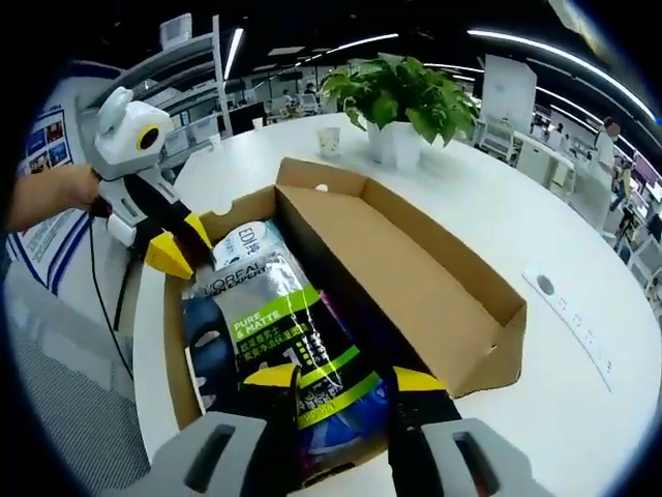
<question>What's the range from the camera to the spot at pixel column 264, row 181?</question>
<answer>It's roughly 19.2 in from the lens.</answer>
<question>How far off is the spot at pixel column 177, row 335 from whoever took this picture?</question>
<answer>5.4 in or so.</answer>
<question>The spot at pixel column 161, row 254 is how far from the camera?</question>
<answer>5.2 in, roughly.</answer>
